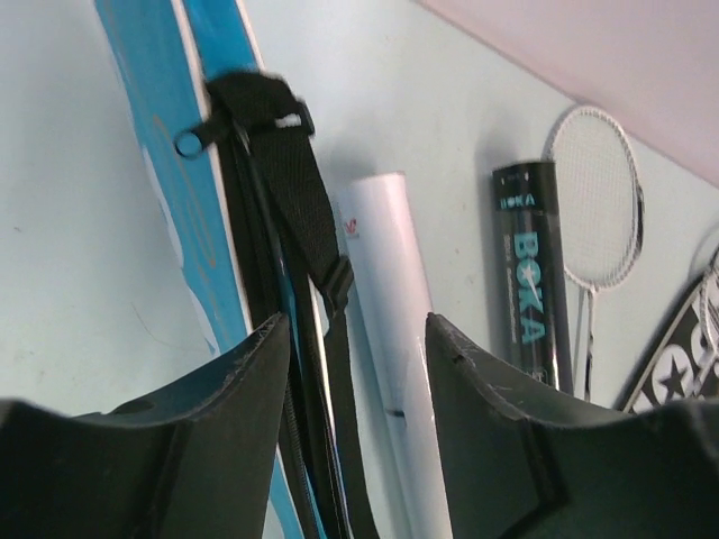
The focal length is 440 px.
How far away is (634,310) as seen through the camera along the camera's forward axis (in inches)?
23.96

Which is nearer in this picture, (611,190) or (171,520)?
(171,520)

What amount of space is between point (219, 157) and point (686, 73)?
0.580 metres

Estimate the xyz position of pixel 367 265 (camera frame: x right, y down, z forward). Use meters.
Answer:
(0.004, -0.007, 0.382)

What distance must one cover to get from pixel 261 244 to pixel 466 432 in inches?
4.04

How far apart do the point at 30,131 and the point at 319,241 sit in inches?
11.29

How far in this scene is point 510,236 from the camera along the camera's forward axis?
0.465 metres

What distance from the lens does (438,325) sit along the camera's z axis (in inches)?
5.14

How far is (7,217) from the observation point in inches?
12.11

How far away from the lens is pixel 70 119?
1.069ft

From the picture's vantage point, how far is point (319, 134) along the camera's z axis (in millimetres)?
413

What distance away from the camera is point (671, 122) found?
59.2 centimetres

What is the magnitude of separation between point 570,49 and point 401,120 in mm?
227

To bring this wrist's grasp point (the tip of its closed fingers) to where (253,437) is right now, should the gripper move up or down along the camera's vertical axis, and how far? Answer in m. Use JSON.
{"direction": "down", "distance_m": 0.017}

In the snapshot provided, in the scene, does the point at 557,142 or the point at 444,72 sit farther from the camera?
the point at 557,142

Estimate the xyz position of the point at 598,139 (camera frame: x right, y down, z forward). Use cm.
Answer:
(31.6, -18.0, 58.6)

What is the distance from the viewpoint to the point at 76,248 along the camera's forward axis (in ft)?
1.066

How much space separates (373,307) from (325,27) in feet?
0.894

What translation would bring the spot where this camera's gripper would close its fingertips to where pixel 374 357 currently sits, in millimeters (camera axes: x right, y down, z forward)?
(12, 60, 256)

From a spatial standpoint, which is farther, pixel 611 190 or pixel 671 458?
pixel 611 190

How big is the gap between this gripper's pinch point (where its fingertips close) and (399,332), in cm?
23.5

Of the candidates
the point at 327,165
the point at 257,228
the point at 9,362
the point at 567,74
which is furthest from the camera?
the point at 567,74

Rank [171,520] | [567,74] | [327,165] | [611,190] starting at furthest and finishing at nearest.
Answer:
[611,190] > [567,74] > [327,165] > [171,520]

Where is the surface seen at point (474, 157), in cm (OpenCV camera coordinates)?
(12.5, -13.0, 49.4)

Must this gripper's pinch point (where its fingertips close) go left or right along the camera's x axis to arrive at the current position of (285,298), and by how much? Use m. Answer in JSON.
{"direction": "left", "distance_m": 0.027}

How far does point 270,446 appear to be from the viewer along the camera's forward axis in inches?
4.31

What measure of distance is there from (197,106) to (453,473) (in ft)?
0.440
